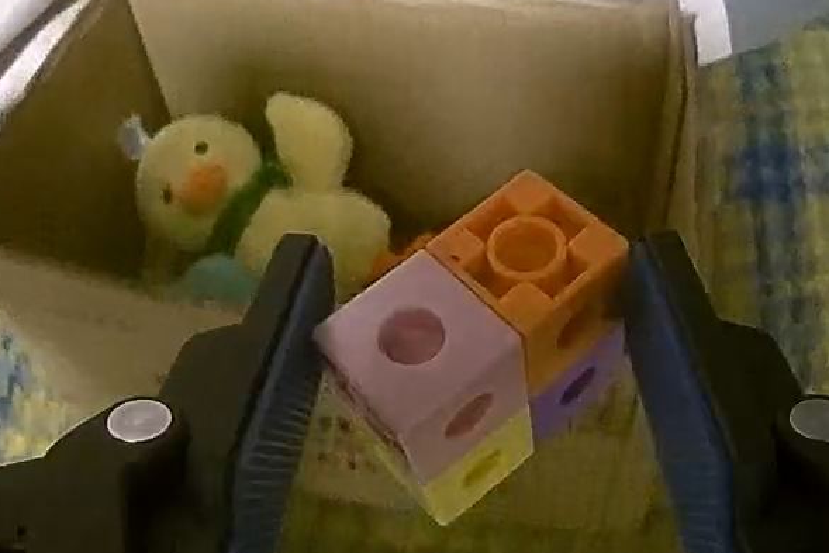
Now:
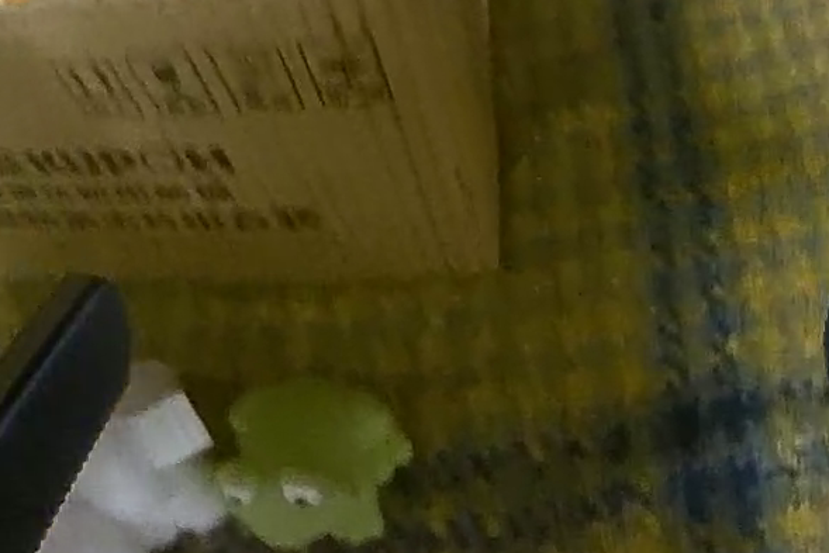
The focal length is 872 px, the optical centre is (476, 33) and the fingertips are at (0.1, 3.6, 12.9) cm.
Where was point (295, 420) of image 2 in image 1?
out of view
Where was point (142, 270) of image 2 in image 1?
[314, 487]
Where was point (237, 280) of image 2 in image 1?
[400, 508]
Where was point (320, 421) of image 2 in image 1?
out of view
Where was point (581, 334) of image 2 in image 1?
out of view
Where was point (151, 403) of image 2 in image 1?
out of view
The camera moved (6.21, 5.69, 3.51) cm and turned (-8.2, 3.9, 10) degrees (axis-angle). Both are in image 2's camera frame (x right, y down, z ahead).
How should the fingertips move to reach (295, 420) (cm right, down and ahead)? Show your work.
Match in image 1: out of view, so can't triangulate
Depth ≈ 23.4 cm
Right of the camera ≈ -5.3 cm
Down from the camera ≈ 11.4 cm
From the fingertips = (right, down, depth) − fingertips = (-5.3, 11.4, 23.4) − (0.1, 3.6, 12.9) = (-5.4, 7.8, 10.5) cm
Between the fingers? no
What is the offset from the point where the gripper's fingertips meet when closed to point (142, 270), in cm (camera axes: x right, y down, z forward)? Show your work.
Match in image 1: (314, 487)
Lens distortion: too large to triangulate
Depth ≈ 28.4 cm
Right of the camera ≈ -11.8 cm
Down from the camera ≈ 8.4 cm
From the fingertips = (right, down, depth) − fingertips = (-11.8, 8.4, 28.4) − (0.1, 3.6, 12.9) = (-11.9, 4.8, 15.5) cm
Between the fingers? no
